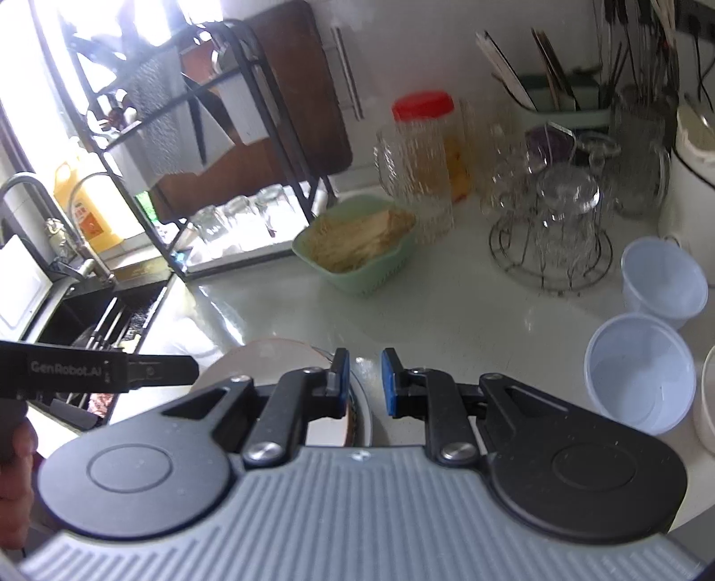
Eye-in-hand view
Between the point at (637, 204) and the point at (255, 151), the lens is nearest to the point at (637, 204).
The depth of the point at (569, 241) is 0.276m.
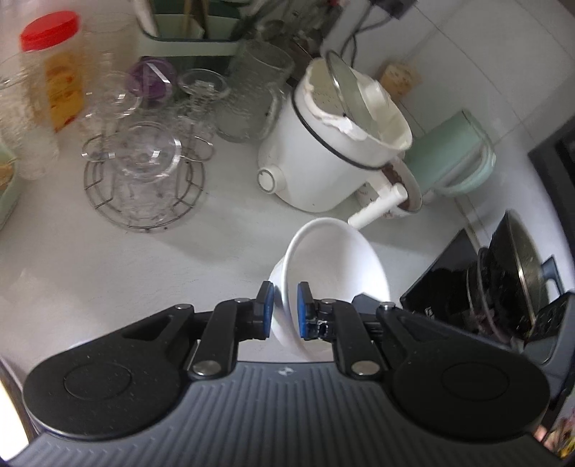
Between the point at (227, 126) and the point at (102, 31), the lens is nearest to the point at (102, 31).
The depth of the point at (117, 50) is 0.240m.
